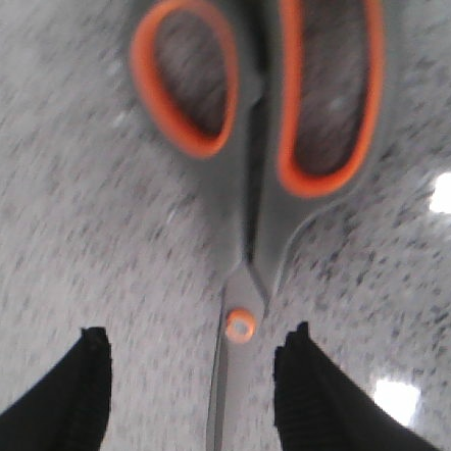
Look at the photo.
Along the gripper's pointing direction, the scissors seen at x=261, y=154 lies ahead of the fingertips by 5.0 cm.
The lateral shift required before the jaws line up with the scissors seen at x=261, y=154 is 2.1 cm to the right.
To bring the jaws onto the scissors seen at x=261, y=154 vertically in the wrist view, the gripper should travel 3.9 cm up.
